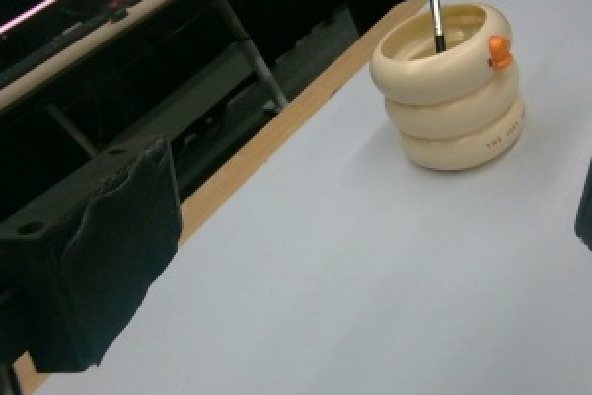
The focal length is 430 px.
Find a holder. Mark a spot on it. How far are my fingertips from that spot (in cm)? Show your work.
Where the fingertips would meet: at (385, 179), depth ≈ 11.2 cm
Holder: at (450, 85), depth ≈ 28.3 cm
Ahead = object depth − fingertip depth = 28.3 − 11.2 = 17.1 cm
Right of the fingertips ≈ 5.9 cm
Down from the fingertips ≈ -5.9 cm
Straight-line distance = √(ahead² + right² + down²) = √(17.1² + 5.9² + (-5.9)²) = 19.0 cm
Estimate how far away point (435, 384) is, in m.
0.231
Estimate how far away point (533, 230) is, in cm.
27.5
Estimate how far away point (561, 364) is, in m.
0.213
